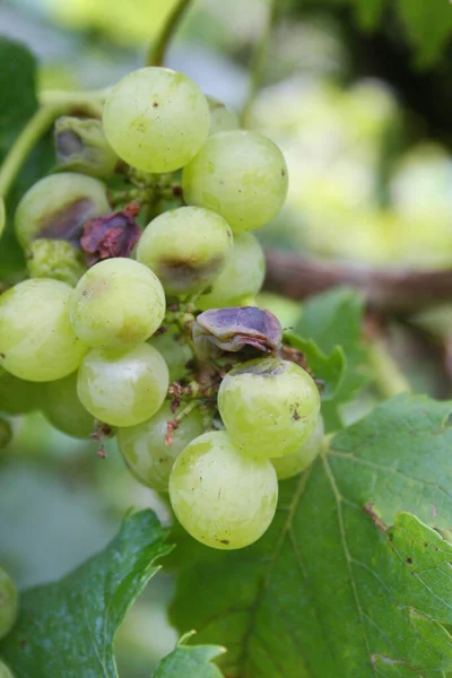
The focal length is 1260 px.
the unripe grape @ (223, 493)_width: 1.7 centimeters
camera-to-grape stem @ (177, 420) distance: 19.0 centimeters
